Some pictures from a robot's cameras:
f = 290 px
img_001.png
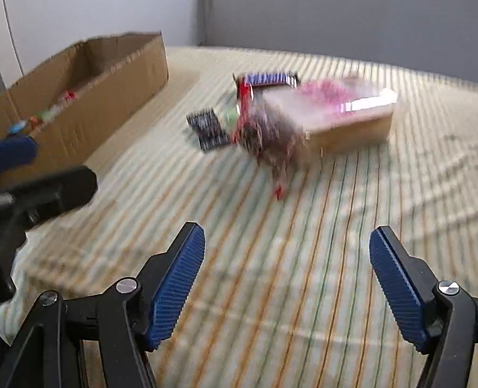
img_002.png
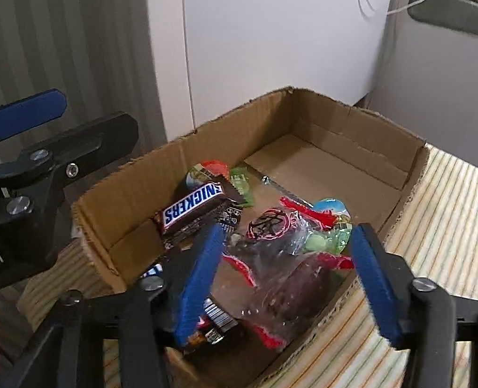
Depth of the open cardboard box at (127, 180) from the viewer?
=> 19.8 centimetres
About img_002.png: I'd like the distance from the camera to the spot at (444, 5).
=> 42.6 centimetres
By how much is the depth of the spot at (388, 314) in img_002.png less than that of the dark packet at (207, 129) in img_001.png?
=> 18.0 centimetres
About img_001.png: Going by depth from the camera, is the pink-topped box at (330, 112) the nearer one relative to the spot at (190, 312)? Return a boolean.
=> false
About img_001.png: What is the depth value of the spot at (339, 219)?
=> 17.8 centimetres
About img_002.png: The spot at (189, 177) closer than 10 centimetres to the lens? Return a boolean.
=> false
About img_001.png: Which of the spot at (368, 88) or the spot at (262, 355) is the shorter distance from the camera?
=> the spot at (262, 355)
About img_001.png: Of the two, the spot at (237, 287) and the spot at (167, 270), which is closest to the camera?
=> the spot at (167, 270)
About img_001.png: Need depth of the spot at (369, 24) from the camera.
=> 60.1 centimetres
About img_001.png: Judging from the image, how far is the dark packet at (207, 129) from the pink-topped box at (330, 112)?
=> 10.5 centimetres
